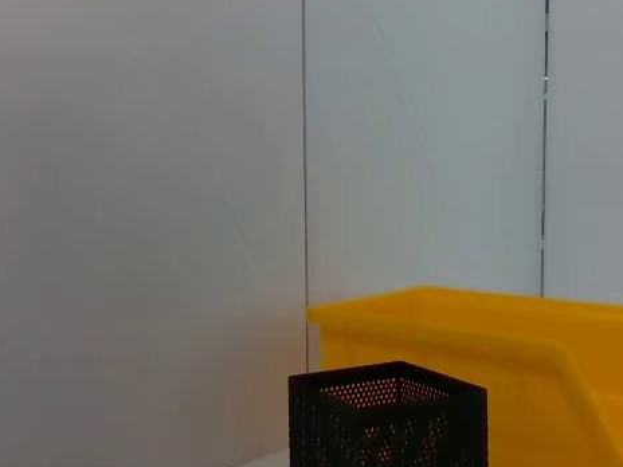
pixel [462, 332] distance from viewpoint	48.2cm.
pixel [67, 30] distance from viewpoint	48.3cm.
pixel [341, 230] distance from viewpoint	68.2cm.
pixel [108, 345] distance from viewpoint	51.1cm.
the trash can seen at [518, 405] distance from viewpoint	46.5cm.
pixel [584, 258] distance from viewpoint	91.8cm.
